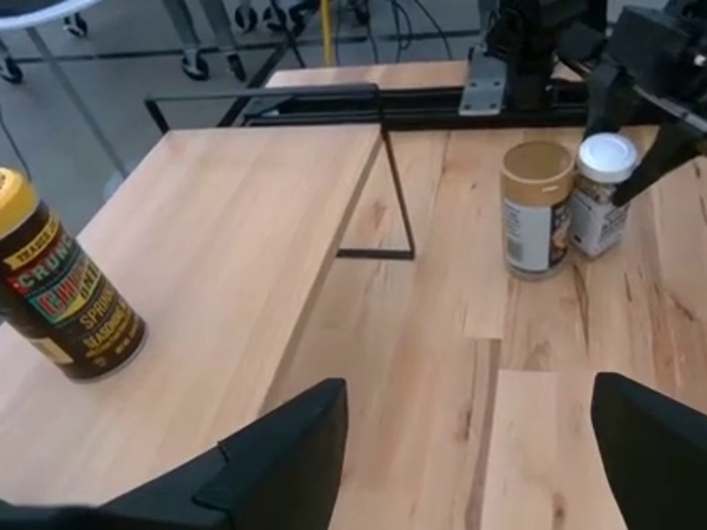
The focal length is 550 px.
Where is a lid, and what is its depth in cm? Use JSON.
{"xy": [608, 158], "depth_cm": 42.5}
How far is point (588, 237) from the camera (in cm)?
48.0
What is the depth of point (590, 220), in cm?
46.6
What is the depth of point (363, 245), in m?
0.561
